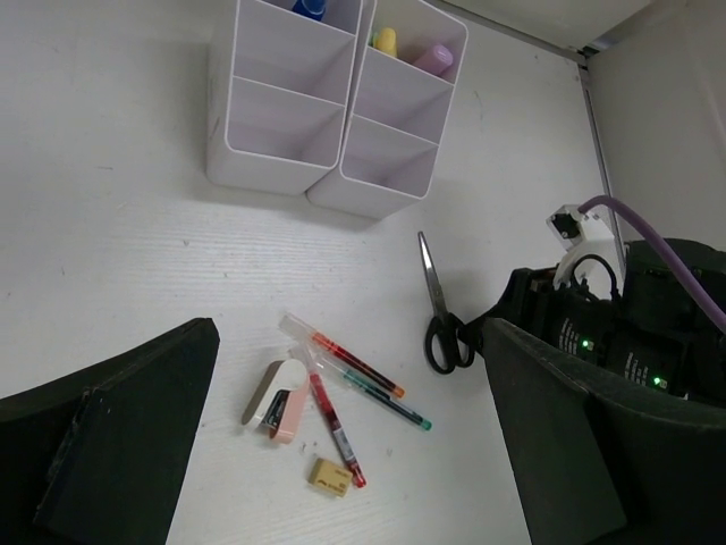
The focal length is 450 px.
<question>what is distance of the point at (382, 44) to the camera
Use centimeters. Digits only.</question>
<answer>36.8</answer>
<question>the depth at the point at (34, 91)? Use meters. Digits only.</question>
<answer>0.331</answer>
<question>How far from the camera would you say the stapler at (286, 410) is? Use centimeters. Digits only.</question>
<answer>36.0</answer>
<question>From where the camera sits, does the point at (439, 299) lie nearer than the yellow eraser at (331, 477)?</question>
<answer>No</answer>
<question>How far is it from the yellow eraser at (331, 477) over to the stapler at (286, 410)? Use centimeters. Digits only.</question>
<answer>7.6</answer>
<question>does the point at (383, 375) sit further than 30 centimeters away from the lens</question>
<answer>Yes</answer>
